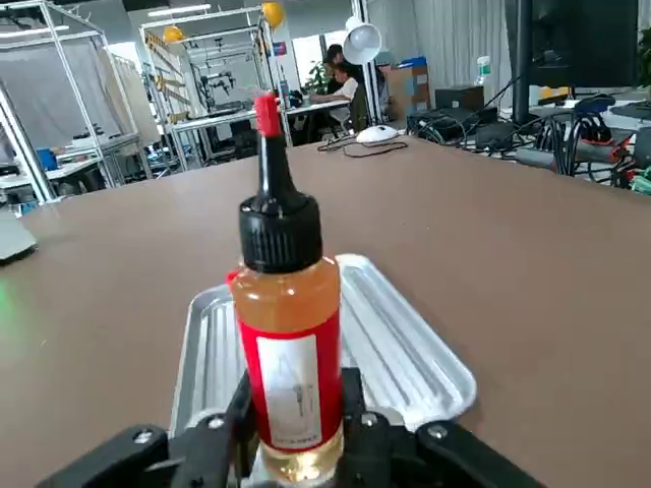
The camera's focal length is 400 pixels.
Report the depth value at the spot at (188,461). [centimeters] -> 8.8cm.
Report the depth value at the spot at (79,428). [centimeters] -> 29.0cm.
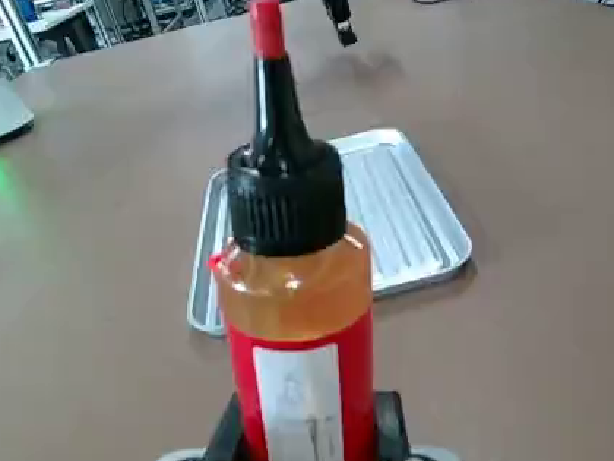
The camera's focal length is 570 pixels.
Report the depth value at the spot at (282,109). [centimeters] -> 9.8cm.
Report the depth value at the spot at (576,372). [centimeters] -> 28.4cm.
